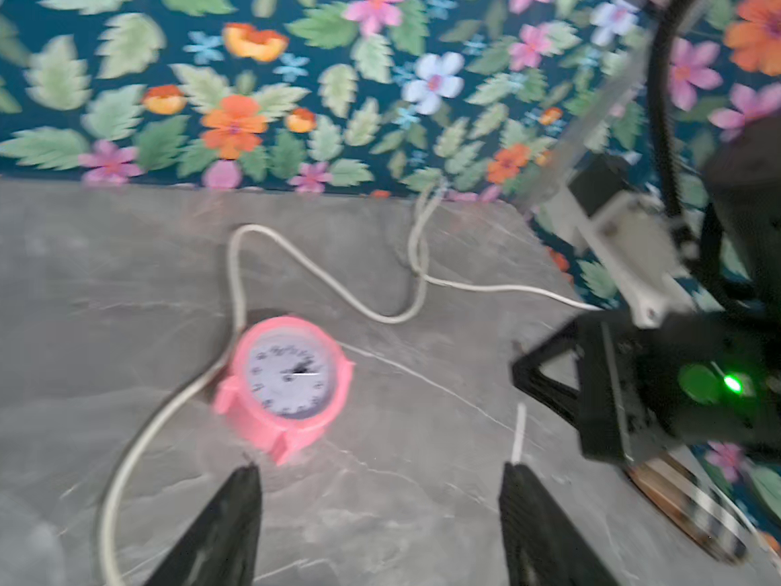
the pink clock width (real) = 10 cm
